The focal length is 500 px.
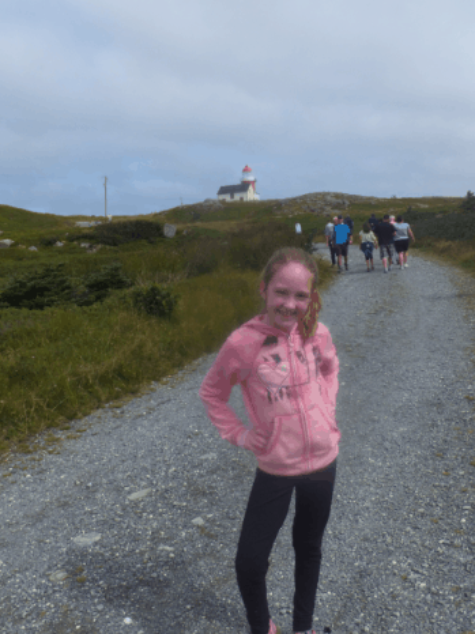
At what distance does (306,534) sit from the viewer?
2562mm

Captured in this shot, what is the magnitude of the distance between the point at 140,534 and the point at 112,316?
7.16 meters

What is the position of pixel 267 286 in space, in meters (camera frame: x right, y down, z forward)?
(0.15, -0.15, 2.50)

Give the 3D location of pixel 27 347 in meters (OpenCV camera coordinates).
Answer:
(-3.63, 0.52, 8.91)

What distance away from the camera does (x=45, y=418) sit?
656 centimetres

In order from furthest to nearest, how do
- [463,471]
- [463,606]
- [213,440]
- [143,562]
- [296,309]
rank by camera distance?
1. [213,440]
2. [463,471]
3. [143,562]
4. [463,606]
5. [296,309]

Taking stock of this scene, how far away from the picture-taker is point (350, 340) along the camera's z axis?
32.8ft

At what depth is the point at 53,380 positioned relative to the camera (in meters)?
7.22

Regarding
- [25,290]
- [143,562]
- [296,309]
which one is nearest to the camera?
[296,309]

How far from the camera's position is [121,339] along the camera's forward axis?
29.6 ft

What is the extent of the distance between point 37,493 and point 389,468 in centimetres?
336

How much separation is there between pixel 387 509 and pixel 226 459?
69.0 inches

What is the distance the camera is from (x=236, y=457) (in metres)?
5.33

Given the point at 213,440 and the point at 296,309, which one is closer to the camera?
the point at 296,309

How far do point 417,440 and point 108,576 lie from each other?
3.51m

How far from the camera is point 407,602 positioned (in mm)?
3137

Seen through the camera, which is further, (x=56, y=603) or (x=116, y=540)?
(x=116, y=540)

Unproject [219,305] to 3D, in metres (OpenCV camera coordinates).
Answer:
(-0.41, -0.28, 11.92)

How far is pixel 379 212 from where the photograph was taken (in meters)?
65.1

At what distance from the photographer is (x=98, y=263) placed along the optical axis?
862 inches

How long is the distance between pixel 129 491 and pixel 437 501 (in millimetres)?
2729

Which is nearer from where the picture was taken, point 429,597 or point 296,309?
point 296,309

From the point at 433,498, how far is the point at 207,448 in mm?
2389
